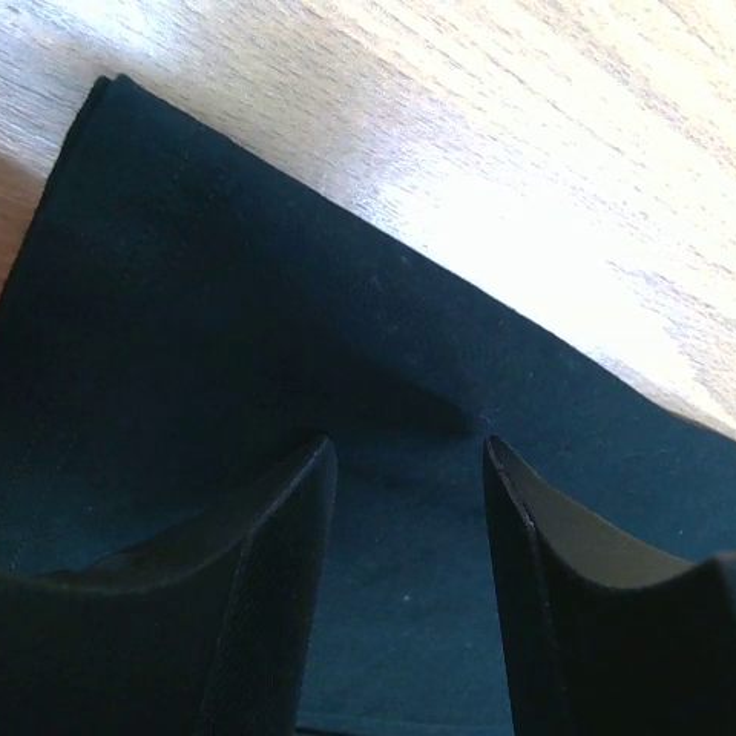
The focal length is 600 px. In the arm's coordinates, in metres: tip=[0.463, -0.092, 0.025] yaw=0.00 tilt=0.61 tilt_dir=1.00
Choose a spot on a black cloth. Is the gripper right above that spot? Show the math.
Black cloth: pixel (226, 299)
Where the gripper would land: (393, 436)
Gap right in the picture ≈ -0.037 m
Gap up in the picture ≈ 0.040 m
Picture right, in the arm's axes = (cos(yaw), sin(yaw)) = (cos(0.00), sin(0.00)) = (1.000, 0.000)
Picture up, in the arm's axes = (-sin(yaw), cos(yaw)) = (0.000, 1.000)
Move = gap right * picture right + gap up * picture up = -0.037 * (1.000, 0.000) + 0.040 * (0.000, 1.000) = (-0.037, 0.040) m
Target = tip + move = (0.463, -0.092) + (-0.037, 0.040) = (0.426, -0.052) m
Length of the move = sqrt((-0.037)^2 + 0.040^2) = 0.054 m
Lined up (within 0.02 m)? 0.054 >= 0.02, so no
